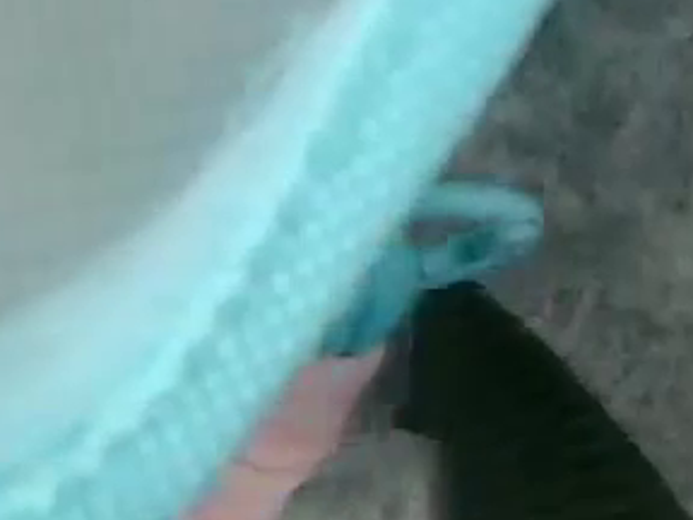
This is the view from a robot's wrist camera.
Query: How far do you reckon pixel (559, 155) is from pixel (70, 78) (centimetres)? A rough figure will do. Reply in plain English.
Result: The estimated distance from pixel (70, 78) to pixel (559, 155) is 6 cm.
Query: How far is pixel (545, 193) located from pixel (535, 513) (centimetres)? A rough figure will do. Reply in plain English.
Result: The 3D distance between pixel (545, 193) and pixel (535, 513) comes to 4 cm.
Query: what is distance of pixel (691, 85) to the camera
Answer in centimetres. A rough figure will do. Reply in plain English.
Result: The z-distance from the camera to pixel (691, 85) is 13 cm.
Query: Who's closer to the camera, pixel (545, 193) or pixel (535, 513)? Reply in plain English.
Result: For pixel (545, 193) versus pixel (535, 513), closer to the camera is pixel (535, 513).
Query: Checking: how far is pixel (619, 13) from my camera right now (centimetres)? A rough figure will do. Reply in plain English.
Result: In this image, the depth of pixel (619, 13) is roughly 12 cm.
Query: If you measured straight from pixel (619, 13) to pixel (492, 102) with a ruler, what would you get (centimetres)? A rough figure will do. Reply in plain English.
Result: As the crow flies, pixel (619, 13) to pixel (492, 102) is 2 cm.
